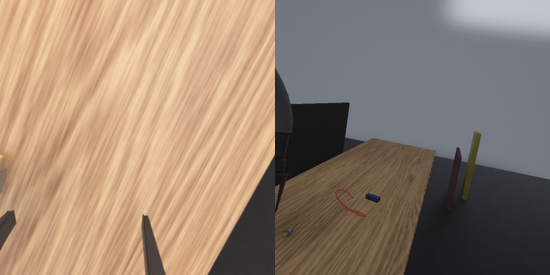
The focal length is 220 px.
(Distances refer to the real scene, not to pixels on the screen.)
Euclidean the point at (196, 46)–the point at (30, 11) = 5 inches
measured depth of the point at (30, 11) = 6 inches
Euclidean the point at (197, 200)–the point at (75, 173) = 4 inches
